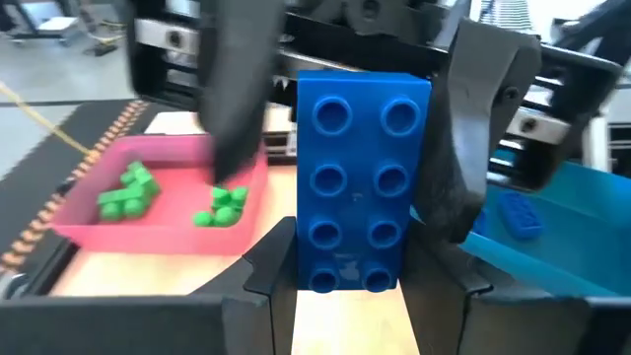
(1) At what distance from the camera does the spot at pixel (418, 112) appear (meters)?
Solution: Somewhere near 0.079 meters.
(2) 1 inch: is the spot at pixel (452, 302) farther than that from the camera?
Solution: Yes.
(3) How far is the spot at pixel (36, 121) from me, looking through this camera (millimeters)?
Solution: About 2348 millimeters.
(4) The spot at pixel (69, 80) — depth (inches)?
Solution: Depth: 111.1 inches.
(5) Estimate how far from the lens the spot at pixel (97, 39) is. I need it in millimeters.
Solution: Approximately 3396 millimeters.
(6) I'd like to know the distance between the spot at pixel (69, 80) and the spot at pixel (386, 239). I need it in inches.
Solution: They're about 143.7 inches apart.
